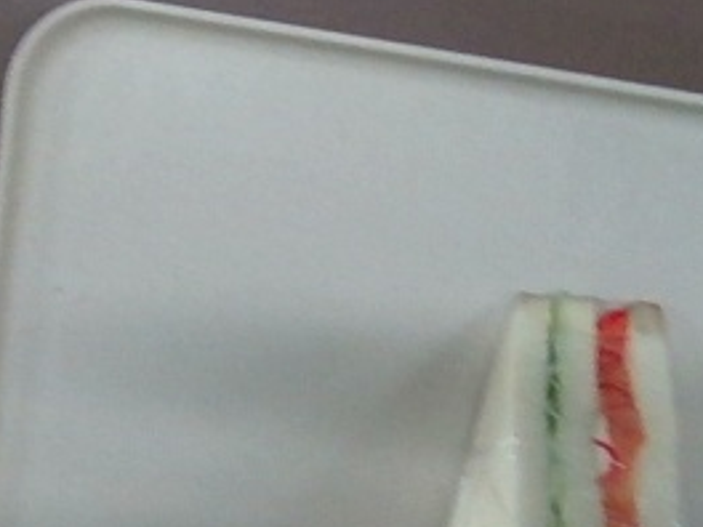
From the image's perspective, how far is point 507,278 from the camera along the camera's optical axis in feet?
1.157

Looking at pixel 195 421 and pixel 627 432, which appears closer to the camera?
pixel 627 432

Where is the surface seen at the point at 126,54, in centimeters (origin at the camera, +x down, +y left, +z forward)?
(-6.8, 7.4, 33.8)

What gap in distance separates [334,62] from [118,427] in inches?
5.65

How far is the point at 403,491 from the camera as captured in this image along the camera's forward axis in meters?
0.361

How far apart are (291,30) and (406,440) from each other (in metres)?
0.142

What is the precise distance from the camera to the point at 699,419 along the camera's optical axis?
1.182 feet

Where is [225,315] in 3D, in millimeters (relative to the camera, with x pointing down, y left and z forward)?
(18, 44, 350)

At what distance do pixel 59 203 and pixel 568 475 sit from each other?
0.608 feet

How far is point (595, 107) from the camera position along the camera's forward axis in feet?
1.138

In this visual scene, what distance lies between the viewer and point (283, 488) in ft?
1.178

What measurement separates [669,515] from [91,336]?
193 mm

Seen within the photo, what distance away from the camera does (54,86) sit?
13.27 inches

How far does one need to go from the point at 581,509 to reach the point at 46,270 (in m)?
0.189

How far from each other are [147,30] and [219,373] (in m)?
0.116

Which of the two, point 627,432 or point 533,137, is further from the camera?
point 533,137

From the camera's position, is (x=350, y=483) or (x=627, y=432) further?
(x=350, y=483)

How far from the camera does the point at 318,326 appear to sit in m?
0.352

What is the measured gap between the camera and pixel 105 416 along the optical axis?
353 mm

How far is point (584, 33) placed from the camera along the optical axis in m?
0.344

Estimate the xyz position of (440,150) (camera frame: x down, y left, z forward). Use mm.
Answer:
(-36, -28, 346)
